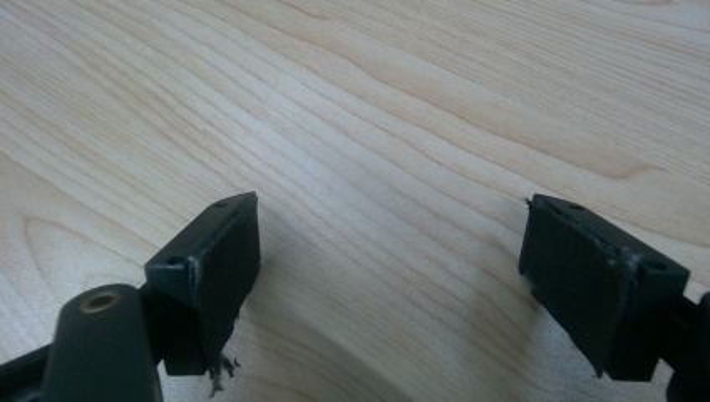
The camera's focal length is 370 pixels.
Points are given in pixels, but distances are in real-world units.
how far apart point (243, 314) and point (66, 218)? 2.6 inches
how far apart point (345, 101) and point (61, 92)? 4.3 inches
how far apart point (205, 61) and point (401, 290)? 4.6 inches
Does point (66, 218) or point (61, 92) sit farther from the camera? Point (61, 92)
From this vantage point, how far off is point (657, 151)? 4.8 inches
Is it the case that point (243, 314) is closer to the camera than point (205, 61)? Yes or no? Yes
